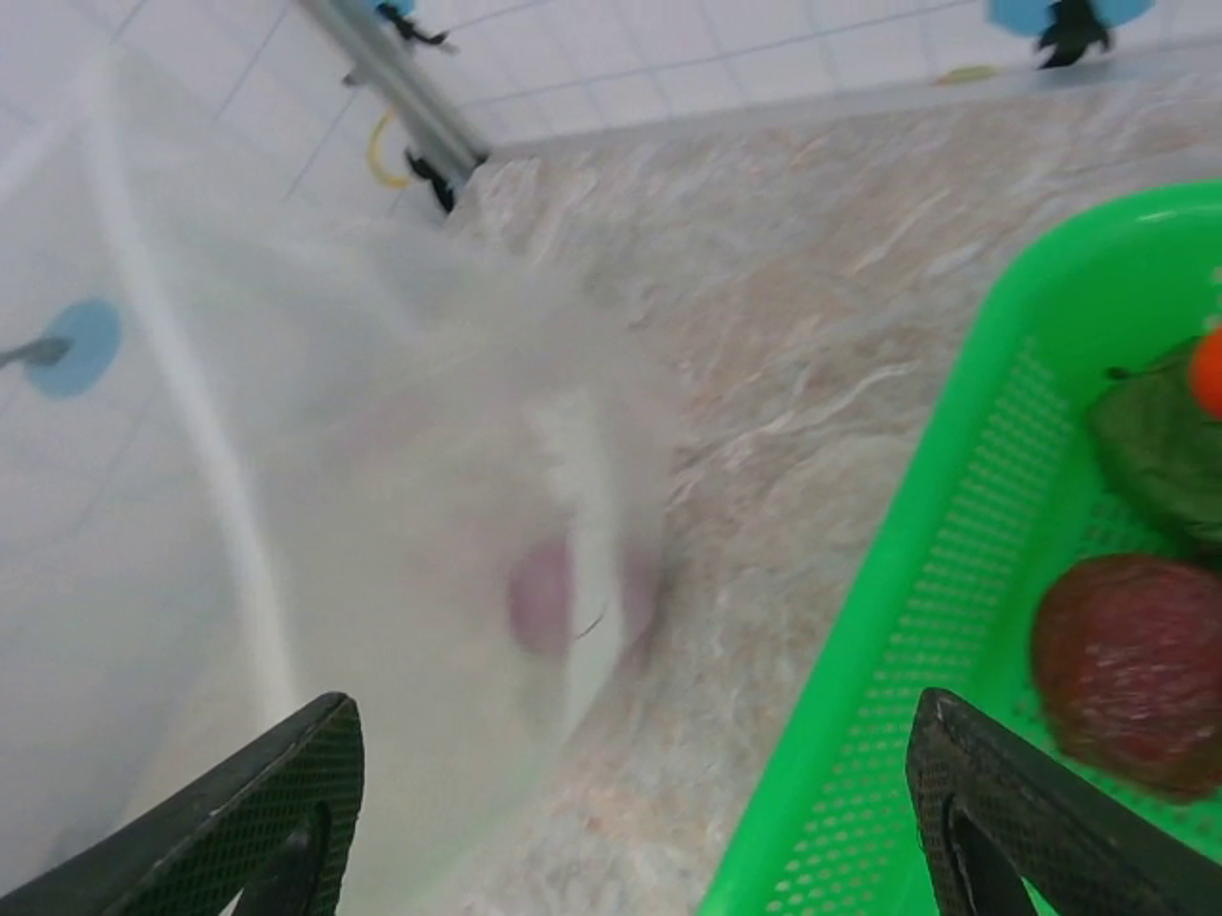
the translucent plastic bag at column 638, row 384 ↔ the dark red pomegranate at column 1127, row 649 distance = 13.0 in
